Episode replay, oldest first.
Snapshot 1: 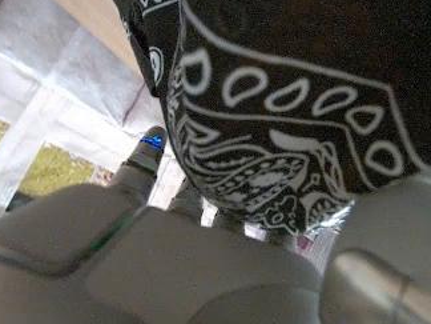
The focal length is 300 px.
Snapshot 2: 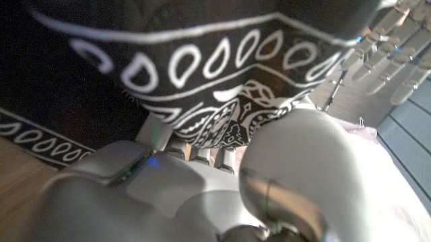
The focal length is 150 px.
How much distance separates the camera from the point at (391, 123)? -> 156.4 cm
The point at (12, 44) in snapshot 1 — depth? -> 39.8 cm
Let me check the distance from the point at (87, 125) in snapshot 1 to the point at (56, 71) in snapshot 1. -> 7.6 cm
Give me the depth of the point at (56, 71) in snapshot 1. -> 43.0 cm
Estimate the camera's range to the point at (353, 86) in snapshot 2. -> 158.3 cm
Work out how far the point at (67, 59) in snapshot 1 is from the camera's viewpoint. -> 43.4 cm
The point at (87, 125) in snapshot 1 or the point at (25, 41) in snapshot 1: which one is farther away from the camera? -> The point at (87, 125) in snapshot 1
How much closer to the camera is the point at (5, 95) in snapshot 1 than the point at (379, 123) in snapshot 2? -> 125.3 cm
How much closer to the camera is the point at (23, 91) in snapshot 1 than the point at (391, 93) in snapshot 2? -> 110.9 cm
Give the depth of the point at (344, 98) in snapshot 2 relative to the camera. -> 164.8 cm
